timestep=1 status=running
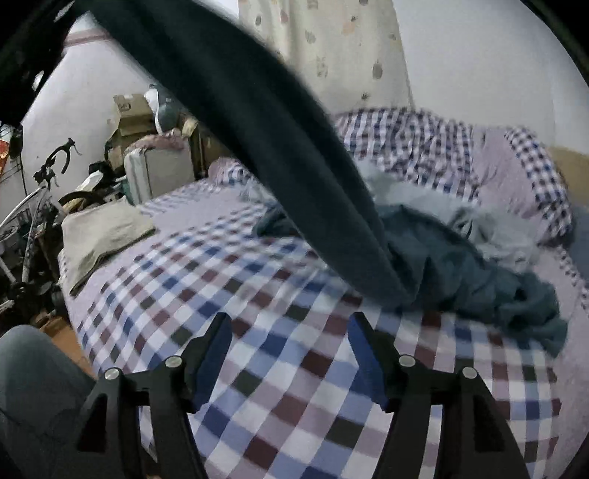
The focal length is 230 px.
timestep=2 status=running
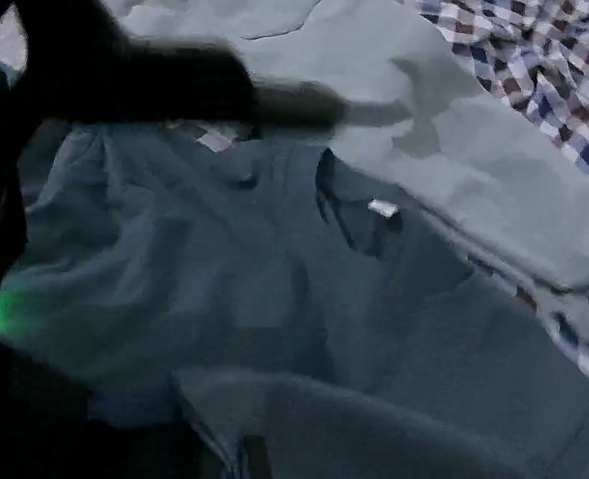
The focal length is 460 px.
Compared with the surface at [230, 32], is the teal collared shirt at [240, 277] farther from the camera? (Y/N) N.
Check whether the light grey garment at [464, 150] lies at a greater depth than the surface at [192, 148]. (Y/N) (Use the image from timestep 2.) Y.
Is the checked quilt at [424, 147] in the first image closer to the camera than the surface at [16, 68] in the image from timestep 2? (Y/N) N.
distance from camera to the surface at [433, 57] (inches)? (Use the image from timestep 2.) Around 17.4 inches.
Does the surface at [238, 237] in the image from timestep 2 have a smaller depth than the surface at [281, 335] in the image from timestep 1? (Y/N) N.
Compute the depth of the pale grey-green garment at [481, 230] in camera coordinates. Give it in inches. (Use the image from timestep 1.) Around 14.6 inches.
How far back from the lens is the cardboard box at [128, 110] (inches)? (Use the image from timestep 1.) Around 46.3 inches.
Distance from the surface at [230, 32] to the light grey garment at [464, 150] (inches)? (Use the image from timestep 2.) Around 10.5 inches.
